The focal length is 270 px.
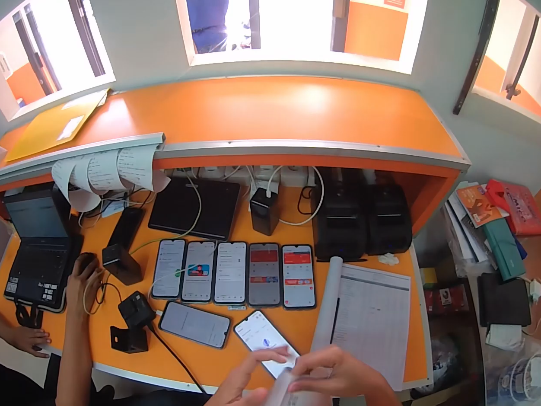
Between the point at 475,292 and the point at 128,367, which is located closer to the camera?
the point at 128,367

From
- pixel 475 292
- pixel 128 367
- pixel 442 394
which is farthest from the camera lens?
pixel 442 394

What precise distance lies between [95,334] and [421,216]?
88.9cm

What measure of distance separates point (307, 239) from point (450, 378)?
3.562 ft

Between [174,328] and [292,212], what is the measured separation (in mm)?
438

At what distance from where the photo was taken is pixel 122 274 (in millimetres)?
595

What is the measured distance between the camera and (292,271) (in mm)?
632

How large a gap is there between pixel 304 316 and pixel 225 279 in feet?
0.679

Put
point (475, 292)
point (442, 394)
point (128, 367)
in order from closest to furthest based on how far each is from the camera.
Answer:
point (128, 367) < point (475, 292) < point (442, 394)

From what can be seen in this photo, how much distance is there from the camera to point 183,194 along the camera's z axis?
72.2cm

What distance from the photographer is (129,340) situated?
1.573 ft

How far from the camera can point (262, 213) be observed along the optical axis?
0.728 metres

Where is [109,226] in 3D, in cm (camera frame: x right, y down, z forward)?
(-50.3, 6.2, 72.3)

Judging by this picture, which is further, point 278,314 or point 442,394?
point 442,394

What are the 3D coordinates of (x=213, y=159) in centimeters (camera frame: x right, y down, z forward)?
(-10.8, -8.4, 49.8)

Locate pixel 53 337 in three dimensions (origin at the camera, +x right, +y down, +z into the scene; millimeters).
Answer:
(-1075, 627, 861)

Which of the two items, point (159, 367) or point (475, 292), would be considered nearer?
point (159, 367)

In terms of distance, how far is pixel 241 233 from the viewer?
27.45 inches

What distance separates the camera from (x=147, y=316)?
524 millimetres

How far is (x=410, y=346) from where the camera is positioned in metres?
0.498

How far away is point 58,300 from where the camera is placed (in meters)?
0.550

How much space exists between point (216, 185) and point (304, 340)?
45.3 cm

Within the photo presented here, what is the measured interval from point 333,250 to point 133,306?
19.83 inches
